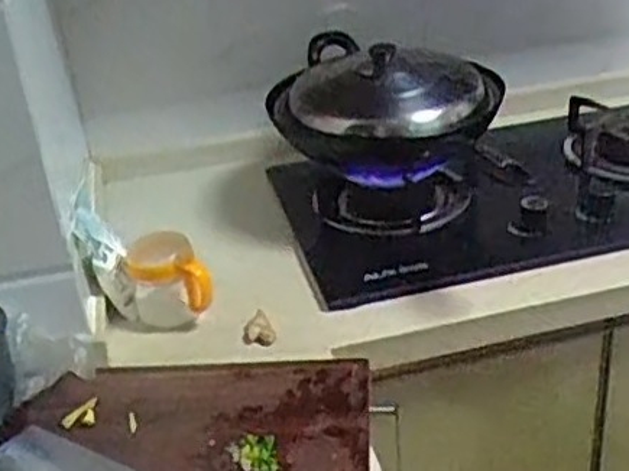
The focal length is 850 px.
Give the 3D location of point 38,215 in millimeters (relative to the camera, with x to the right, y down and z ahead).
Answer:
(-295, -21, 917)

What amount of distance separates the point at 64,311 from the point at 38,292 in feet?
0.117

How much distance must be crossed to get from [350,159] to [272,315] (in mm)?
262

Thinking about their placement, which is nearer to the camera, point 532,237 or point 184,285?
point 184,285

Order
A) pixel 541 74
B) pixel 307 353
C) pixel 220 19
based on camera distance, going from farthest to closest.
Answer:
pixel 541 74 → pixel 220 19 → pixel 307 353

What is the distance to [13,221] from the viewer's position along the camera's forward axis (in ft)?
3.000

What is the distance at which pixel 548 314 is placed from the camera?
102.8cm

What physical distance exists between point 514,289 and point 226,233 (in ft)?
1.457

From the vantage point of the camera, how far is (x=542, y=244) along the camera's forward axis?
1.219 metres

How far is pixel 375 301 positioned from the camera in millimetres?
1051

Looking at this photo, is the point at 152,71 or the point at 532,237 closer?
the point at 532,237

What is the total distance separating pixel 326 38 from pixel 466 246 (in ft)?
1.282

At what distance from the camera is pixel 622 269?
1070mm

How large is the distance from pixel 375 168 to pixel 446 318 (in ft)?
0.855

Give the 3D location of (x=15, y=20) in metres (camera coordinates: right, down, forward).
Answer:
(-0.298, -0.214, 0.855)

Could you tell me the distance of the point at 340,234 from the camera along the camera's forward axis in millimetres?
1274

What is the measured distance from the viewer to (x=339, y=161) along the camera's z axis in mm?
1192

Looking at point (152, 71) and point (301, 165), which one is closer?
point (301, 165)

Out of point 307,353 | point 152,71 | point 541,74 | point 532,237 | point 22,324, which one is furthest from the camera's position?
point 541,74

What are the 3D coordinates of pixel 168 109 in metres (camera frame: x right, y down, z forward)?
(-0.268, -0.232, 1.567)

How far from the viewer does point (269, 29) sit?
1.322m

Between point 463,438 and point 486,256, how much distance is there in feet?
1.400

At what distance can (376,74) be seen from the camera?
1.153 metres
